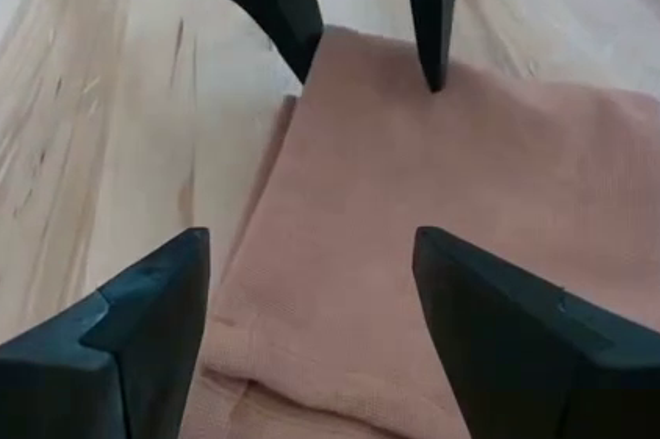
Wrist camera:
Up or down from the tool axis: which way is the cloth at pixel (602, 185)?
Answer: down
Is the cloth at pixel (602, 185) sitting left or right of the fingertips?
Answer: right
